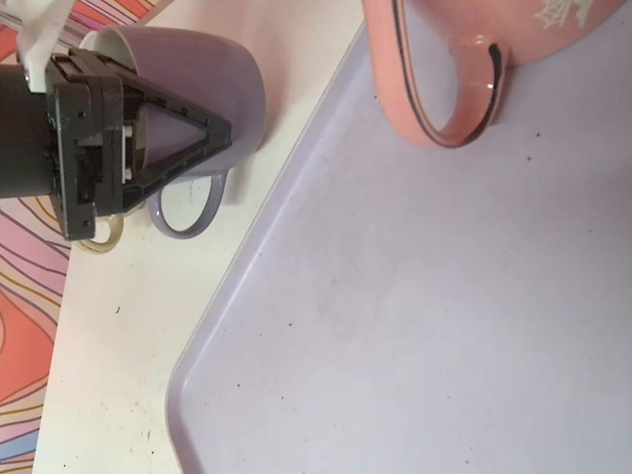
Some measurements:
(1) Estimate how far from the lens the surface at (x=149, y=449) is.
(A) 55 centimetres (B) 22 centimetres (C) 34 centimetres (D) 13 centimetres
Solution: C
(2) Compare the depth of the surface at (x=252, y=159) and the surface at (x=492, y=170). Which is farther?
(A) the surface at (x=492, y=170) (B) the surface at (x=252, y=159)
Solution: B
(3) 90 centimetres: is the surface at (x=112, y=299) farther than that from the camera?
(A) Yes (B) No
Solution: B
